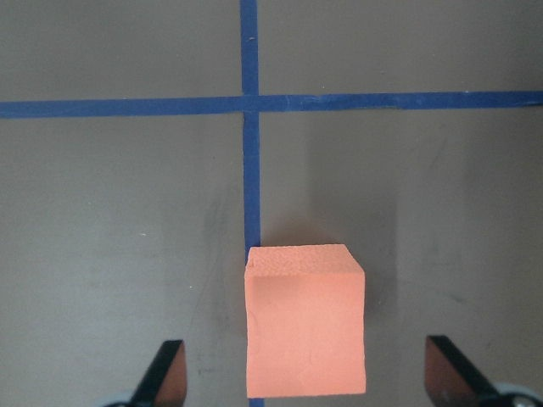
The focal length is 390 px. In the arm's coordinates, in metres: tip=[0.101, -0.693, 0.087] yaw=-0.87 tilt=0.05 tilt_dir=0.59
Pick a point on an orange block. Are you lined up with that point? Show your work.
Orange block: pixel (304, 290)
Where the gripper would land: (297, 318)
Offset right in the picture ≈ 0.003 m
Offset up in the picture ≈ 0.014 m
Picture right, in the arm's axes = (cos(yaw), sin(yaw)) = (cos(-0.87), sin(-0.87)) = (0.645, -0.764)
Picture up, in the arm's axes = (-sin(yaw), cos(yaw)) = (0.764, 0.645)
Move = offset right × picture right + offset up × picture up = 0.003 × (0.645, -0.764) + 0.014 × (0.764, 0.645) = (0.013, 0.007) m
Target = tip + move = (0.101, -0.693) + (0.013, 0.007) = (0.114, -0.686) m
Distance to move = √(0.013² + 0.007²) = 0.015 m
Lined up (within 0.02 m)? 0.015 < 0.02, so yes
